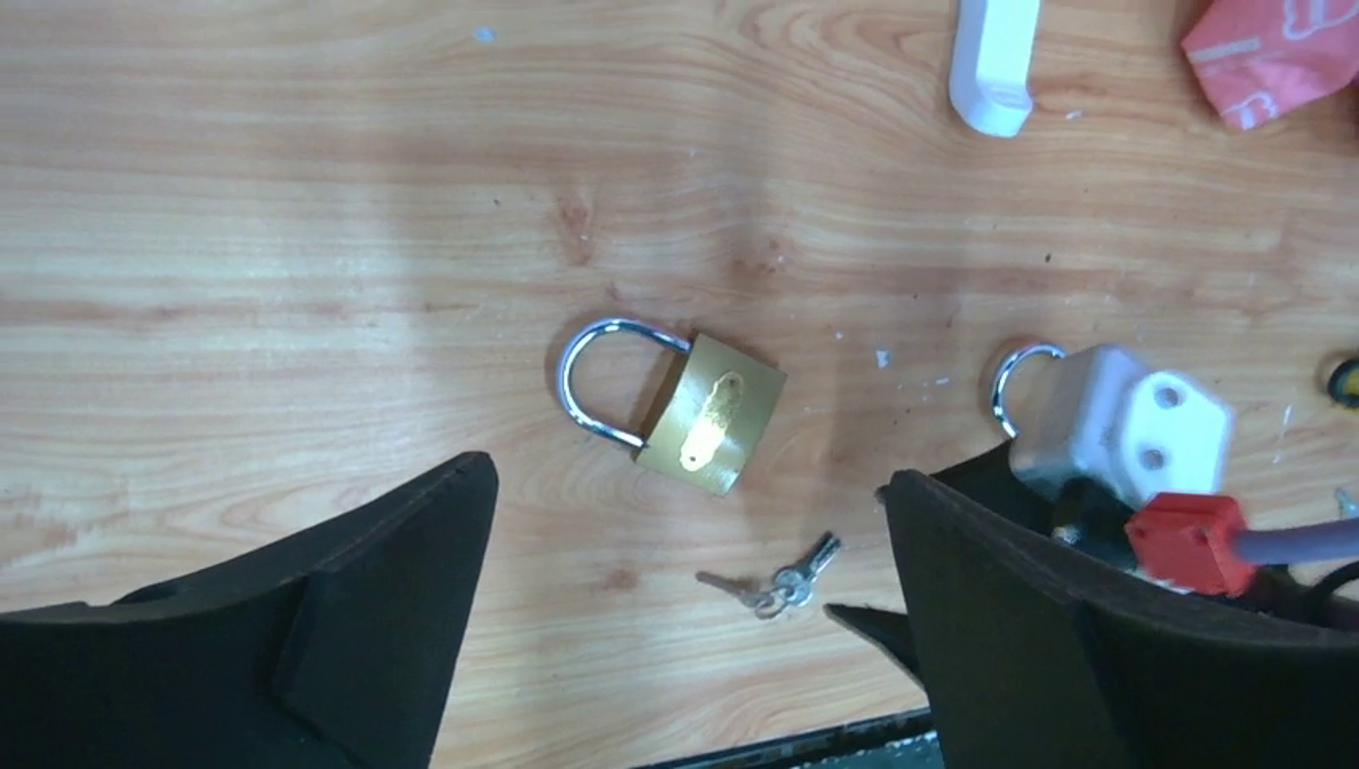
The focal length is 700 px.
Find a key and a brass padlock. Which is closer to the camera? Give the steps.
Key: pixel (795, 577), depth ≈ 37.0 cm
Brass padlock: pixel (701, 441), depth ≈ 31.9 cm
Compare the depths: 31.9 < 37.0
Closer to the camera: brass padlock
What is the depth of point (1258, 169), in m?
0.404
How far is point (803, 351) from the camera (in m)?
0.342
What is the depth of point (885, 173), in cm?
33.1
